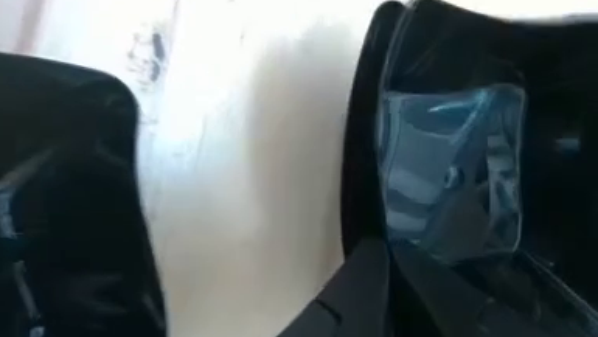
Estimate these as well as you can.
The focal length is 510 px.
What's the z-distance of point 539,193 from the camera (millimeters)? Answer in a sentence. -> That's 137 millimetres.
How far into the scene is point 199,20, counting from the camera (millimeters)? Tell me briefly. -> 121 millimetres, roughly.
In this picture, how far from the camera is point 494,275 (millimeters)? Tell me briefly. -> 134 millimetres from the camera.
